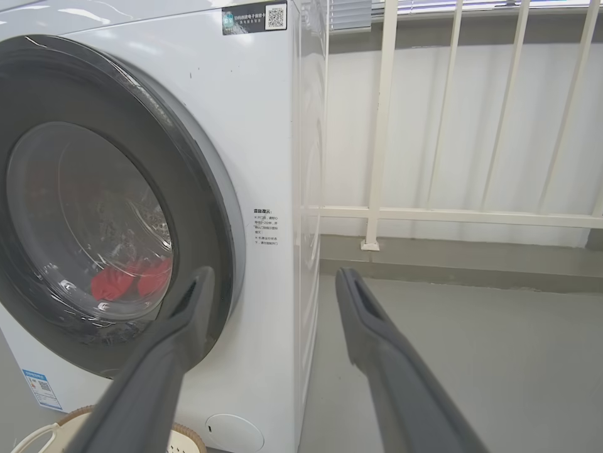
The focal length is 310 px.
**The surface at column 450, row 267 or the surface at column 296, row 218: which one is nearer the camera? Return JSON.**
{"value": "surface at column 296, row 218"}

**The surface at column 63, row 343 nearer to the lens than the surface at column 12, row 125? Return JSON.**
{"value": false}

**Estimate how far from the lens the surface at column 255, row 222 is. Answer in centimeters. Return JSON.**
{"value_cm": 36.7}

